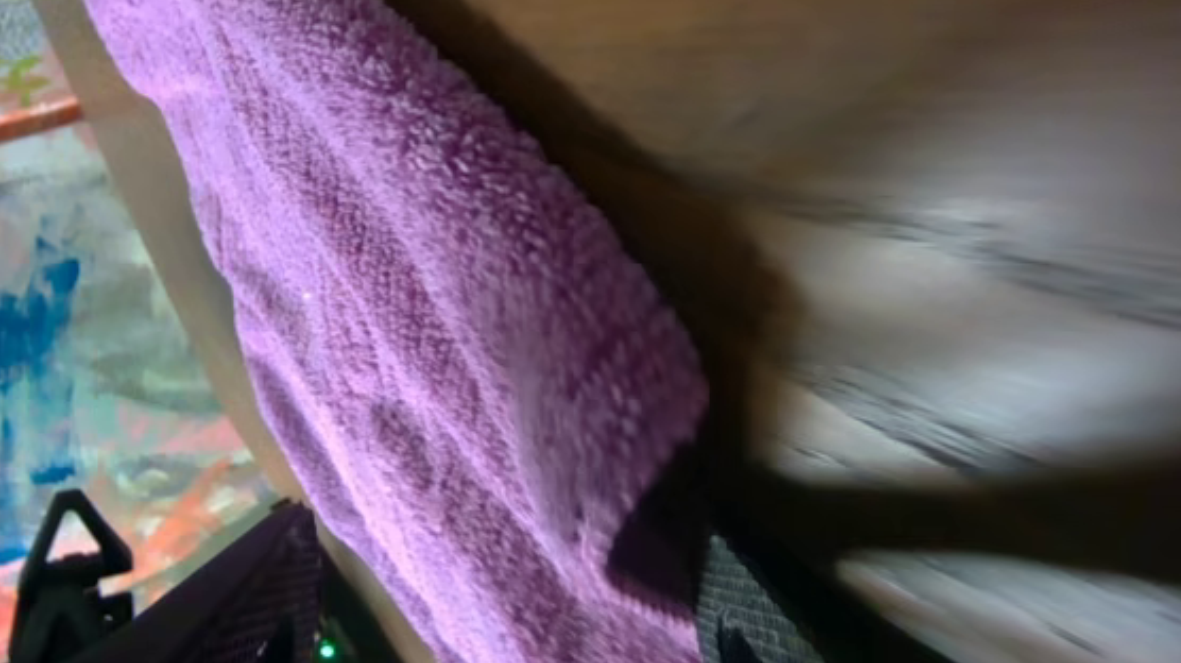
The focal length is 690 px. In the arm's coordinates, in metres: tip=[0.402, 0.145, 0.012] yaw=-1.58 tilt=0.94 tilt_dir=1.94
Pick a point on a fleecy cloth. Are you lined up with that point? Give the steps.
Fleecy cloth: pixel (470, 351)
Going straight down, the gripper lands at: (629, 459)
Error right in the picture ≈ -0.020 m
Error up in the picture ≈ 0.018 m
Picture right, in the arm's axes = (cos(yaw), sin(yaw)) = (cos(-1.58), sin(-1.58)) = (-0.009, -1.000)
Picture up, in the arm's axes = (-sin(yaw), cos(yaw)) = (1.000, -0.009)
Move = error right * picture right + error up * picture up = -0.020 * (-0.009, -1.000) + 0.018 * (1.000, -0.009) = (0.018, 0.020) m
Goal = tip + move = (0.402, 0.145) + (0.018, 0.020) = (0.420, 0.165) m
Distance to move = sqrt(0.018^2 + 0.020^2) = 0.027 m
Lined up (within 0.02 m)? 0.027 >= 0.02, so no
